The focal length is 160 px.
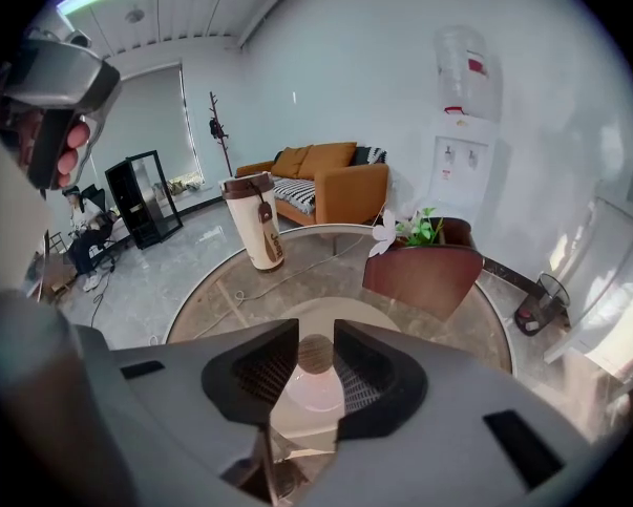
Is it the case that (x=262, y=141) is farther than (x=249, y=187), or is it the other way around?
(x=262, y=141)

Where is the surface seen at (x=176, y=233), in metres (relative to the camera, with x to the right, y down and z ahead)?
(-1.799, -0.235, 1.646)

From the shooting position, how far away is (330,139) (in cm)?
131.0

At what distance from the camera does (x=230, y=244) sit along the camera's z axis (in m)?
1.334

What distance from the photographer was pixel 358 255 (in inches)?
15.46

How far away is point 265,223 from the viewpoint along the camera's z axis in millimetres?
252

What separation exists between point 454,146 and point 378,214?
716mm

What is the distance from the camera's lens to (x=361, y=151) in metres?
1.092

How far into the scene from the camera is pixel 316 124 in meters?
1.326

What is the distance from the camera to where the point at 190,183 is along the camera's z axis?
2098 mm

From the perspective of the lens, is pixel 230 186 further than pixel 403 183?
No

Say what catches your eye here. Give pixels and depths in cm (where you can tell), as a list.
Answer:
- brown planter box (426, 270): 17.7 cm
- brown knob (316, 354)
- round glass table (196, 297)
- tall tumbler (253, 224): 24.6 cm
- small white container (309, 394)

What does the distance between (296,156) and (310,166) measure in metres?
0.292

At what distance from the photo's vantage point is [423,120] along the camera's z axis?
2.272ft

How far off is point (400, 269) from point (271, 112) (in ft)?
8.506

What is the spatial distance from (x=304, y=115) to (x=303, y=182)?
33.99 inches

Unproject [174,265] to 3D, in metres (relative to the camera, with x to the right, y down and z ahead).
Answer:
(-1.243, 0.116, 1.124)

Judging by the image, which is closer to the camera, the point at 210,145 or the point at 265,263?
the point at 265,263
